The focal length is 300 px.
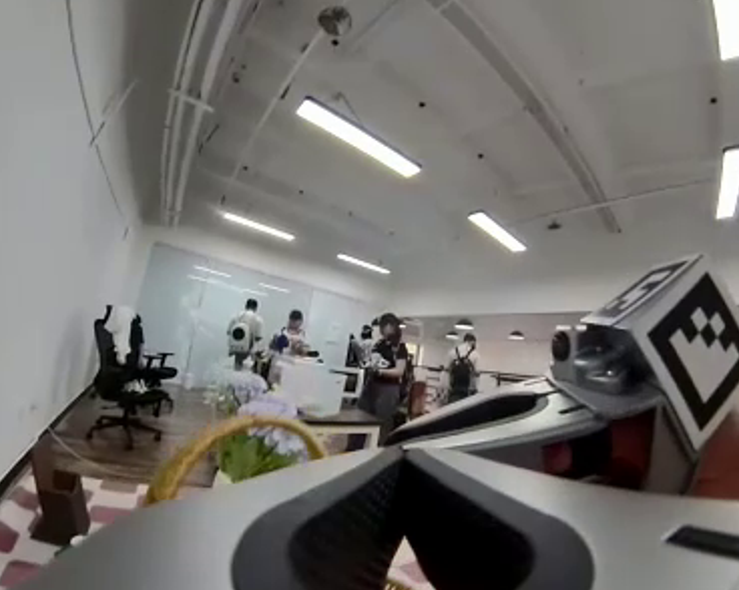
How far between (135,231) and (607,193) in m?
6.283

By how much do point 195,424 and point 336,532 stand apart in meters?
3.621

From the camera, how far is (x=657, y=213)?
10.078 ft

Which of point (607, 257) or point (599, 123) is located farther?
point (607, 257)

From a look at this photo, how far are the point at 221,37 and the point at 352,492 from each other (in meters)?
2.204

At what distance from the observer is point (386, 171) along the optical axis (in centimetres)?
395.9

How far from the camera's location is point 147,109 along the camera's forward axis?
222.1cm

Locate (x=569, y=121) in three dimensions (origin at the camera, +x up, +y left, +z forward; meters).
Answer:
(1.641, -1.832, 2.275)

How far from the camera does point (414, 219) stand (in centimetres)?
518.5

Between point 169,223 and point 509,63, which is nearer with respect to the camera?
point 509,63

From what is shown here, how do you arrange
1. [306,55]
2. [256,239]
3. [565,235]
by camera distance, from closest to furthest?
1. [306,55]
2. [565,235]
3. [256,239]

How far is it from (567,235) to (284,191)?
465.4 cm

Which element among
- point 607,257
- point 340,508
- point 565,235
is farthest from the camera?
point 565,235

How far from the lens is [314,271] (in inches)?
228.75

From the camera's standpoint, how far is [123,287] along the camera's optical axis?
374.7 cm

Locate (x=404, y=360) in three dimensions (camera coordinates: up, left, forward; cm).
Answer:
(-60.6, -32.4, 276.1)

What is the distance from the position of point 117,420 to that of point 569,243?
234.21 inches

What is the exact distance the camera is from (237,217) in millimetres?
4359

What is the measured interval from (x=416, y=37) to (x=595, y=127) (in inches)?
72.05

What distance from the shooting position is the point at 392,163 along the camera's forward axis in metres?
2.534

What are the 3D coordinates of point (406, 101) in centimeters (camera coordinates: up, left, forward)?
(190.6, -34.0, 268.3)

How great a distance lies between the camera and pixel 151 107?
2292 millimetres

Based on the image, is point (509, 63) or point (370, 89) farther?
point (370, 89)
